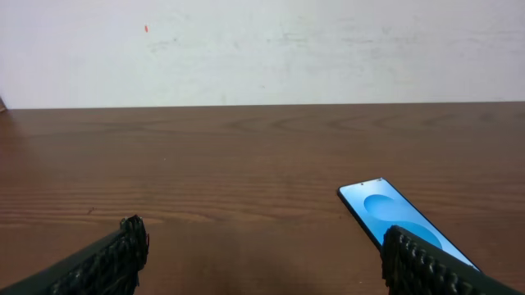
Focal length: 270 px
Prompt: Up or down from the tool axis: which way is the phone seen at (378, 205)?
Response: Down.

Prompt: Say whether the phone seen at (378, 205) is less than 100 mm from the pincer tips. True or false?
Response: False.

